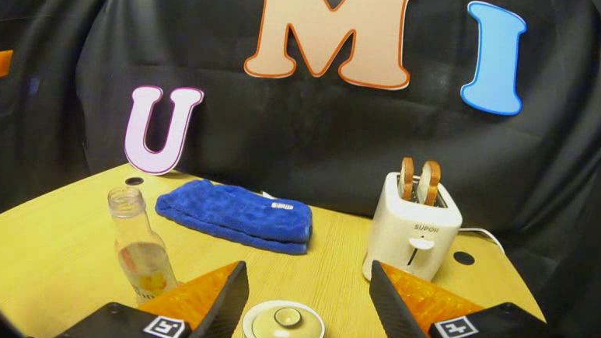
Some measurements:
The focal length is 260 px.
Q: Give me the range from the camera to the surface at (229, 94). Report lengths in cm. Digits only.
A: 58.1
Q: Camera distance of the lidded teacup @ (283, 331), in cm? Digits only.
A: 22.2
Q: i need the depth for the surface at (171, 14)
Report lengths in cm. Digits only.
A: 53.7
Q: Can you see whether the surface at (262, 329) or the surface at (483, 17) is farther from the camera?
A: surface at (483, 17)
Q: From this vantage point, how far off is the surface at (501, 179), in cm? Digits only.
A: 44.7
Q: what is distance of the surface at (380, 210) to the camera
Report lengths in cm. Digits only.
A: 41.1
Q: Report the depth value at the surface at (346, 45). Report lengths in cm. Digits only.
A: 48.0
